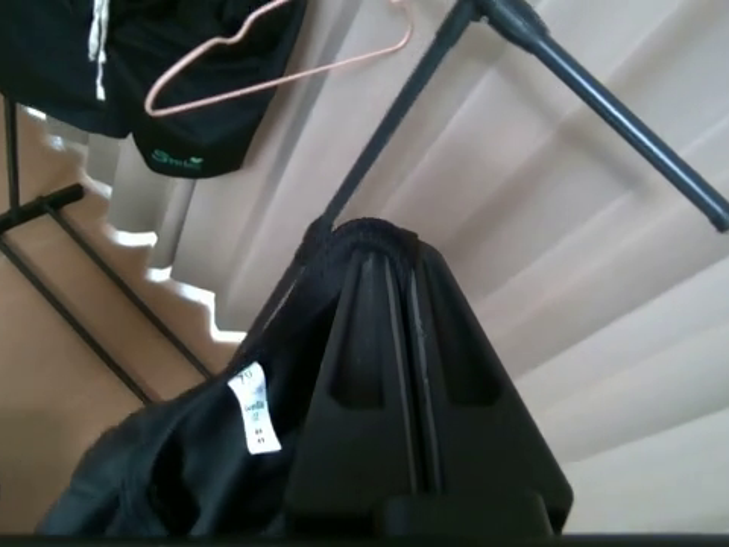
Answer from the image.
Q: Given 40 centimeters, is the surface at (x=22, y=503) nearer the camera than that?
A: No.
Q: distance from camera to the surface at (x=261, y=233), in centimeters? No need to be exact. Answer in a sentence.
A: The surface at (x=261, y=233) appears at a camera distance of 106 centimeters.
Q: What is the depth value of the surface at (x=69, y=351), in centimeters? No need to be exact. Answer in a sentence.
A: The distance between the lens and the surface at (x=69, y=351) is 122 centimeters.
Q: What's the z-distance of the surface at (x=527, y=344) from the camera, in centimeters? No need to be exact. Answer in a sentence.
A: In this image, the depth of the surface at (x=527, y=344) is roughly 83 centimeters.
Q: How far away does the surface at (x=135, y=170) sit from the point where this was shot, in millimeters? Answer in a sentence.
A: Looking through the camera, the surface at (x=135, y=170) is about 1237 millimeters away.
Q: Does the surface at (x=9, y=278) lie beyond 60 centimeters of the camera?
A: Yes.
